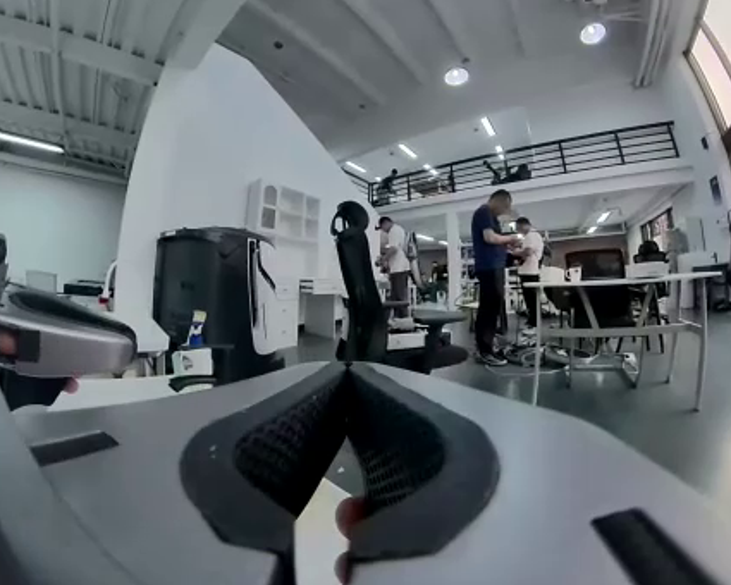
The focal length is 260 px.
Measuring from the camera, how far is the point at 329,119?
23.043ft

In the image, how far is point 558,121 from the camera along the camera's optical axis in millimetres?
4208

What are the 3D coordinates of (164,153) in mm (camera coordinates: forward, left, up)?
(1336, 1411, 904)

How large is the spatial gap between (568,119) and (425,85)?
144.98 inches

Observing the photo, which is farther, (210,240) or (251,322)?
(251,322)

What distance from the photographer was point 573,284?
1.365 m

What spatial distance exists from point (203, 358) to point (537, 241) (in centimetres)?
375.2

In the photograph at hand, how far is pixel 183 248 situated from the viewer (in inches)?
52.48

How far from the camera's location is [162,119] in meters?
1.273

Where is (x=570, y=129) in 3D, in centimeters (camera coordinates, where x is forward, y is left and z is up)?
(415.1, -458.1, 326.0)

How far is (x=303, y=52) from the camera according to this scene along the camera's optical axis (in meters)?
4.269

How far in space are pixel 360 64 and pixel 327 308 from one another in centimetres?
597.6

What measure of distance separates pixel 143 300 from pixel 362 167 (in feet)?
29.247

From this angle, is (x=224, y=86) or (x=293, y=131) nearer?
(x=224, y=86)

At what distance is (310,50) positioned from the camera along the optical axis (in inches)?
166.23

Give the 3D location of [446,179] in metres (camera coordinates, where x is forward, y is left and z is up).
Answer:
(6.363, -2.214, 2.933)

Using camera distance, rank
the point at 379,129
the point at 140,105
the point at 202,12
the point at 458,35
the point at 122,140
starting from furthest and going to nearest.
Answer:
the point at 379,129 > the point at 458,35 > the point at 122,140 > the point at 140,105 > the point at 202,12

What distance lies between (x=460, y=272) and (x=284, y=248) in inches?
153.22

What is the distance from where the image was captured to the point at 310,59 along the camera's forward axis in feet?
14.809

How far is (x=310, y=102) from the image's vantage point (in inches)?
243.22

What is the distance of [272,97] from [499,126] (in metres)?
6.069

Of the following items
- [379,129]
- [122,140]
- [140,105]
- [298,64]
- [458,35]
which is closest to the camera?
[140,105]

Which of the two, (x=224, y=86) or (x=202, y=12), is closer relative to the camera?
(x=202, y=12)
